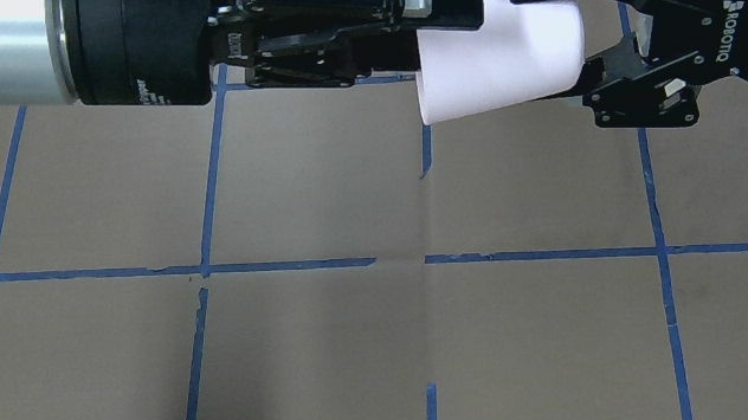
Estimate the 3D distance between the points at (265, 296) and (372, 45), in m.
0.491
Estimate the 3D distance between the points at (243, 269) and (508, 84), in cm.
53.6
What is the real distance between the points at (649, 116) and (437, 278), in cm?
42.4
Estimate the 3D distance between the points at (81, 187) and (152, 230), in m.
0.108
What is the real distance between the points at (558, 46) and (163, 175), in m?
0.642
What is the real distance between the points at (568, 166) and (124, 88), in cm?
63.8
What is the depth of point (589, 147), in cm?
93.2
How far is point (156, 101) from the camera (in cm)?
37.6
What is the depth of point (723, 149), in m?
0.914
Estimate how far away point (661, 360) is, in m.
0.827
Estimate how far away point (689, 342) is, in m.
0.830
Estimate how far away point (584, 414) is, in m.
0.804
